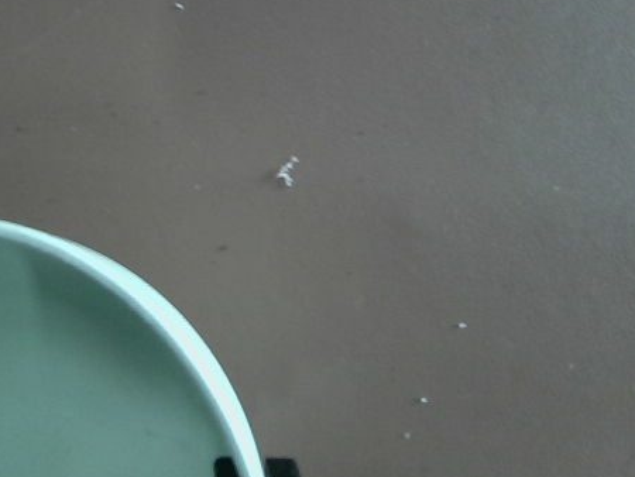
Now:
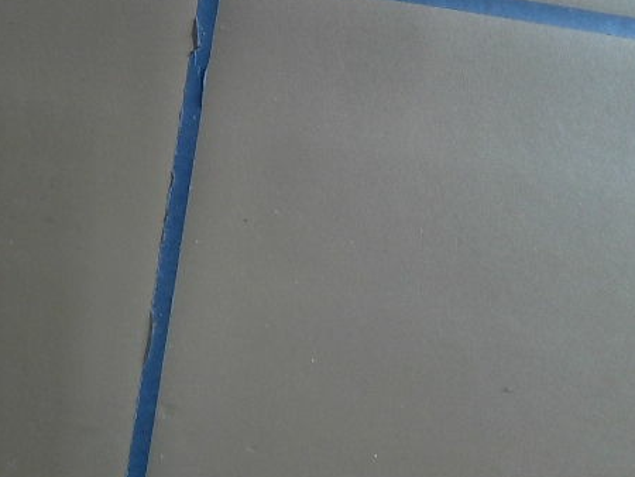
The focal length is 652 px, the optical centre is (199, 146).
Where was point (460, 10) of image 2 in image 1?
out of view
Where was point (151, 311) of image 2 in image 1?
out of view
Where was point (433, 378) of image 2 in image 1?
out of view
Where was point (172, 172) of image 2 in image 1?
out of view
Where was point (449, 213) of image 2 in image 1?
out of view
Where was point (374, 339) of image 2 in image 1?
out of view
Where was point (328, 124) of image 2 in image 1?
out of view
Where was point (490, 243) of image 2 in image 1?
out of view
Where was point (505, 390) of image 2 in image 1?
out of view
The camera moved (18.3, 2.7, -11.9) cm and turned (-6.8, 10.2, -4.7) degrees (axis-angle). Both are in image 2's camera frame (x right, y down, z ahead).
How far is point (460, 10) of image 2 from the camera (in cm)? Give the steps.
Match in image 1: out of view, so can't triangulate
Depth by eye ≈ 32.0 cm
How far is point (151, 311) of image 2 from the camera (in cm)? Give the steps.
Match in image 1: out of view, so can't triangulate
Depth by eye ≈ 33.0 cm
